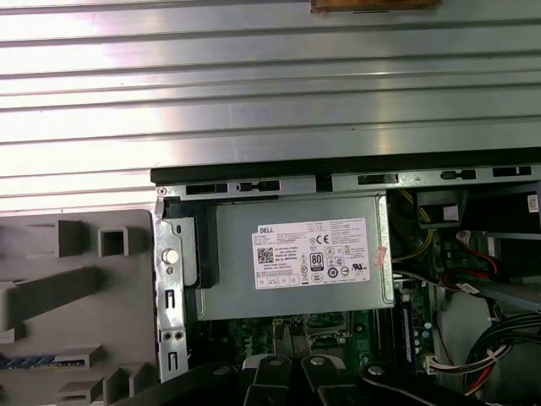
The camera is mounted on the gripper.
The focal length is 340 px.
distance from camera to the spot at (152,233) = 15.0 in
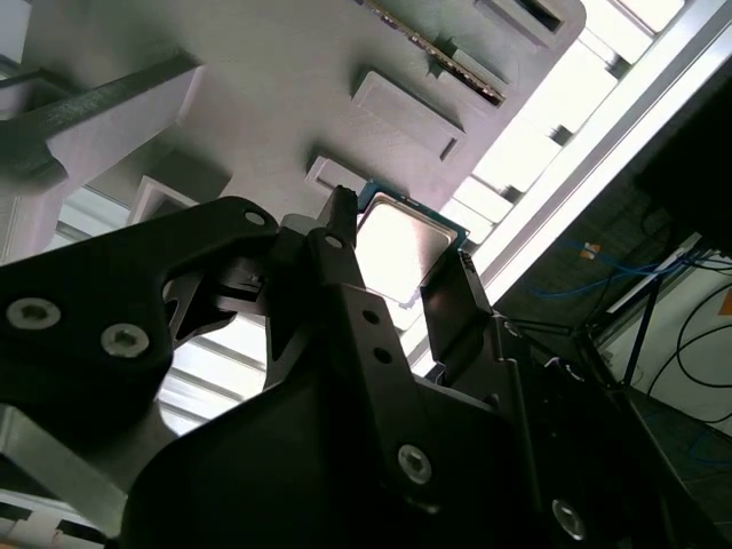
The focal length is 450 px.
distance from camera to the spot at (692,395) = 54.2 in
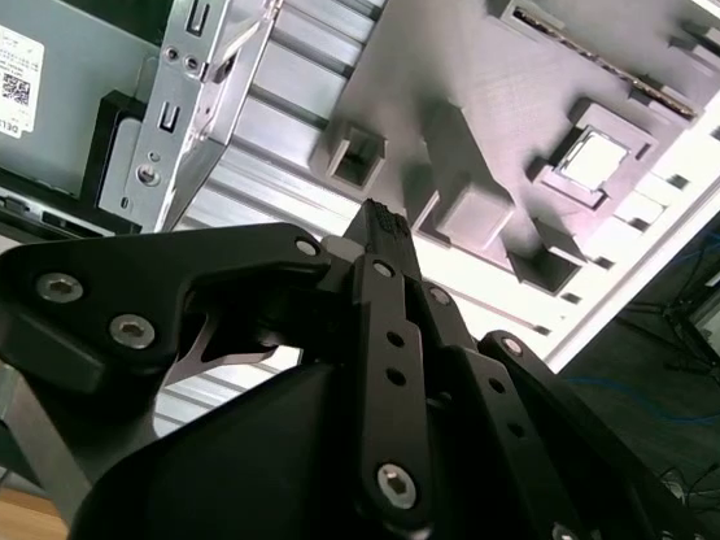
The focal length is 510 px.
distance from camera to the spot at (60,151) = 8.2 in
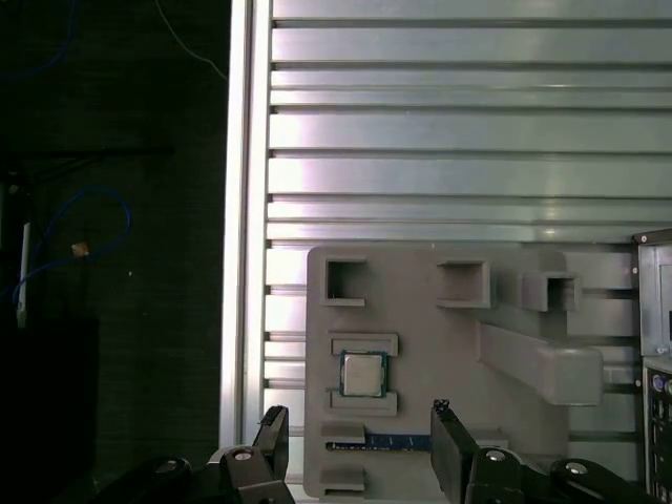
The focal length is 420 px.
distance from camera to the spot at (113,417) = 47.0 in
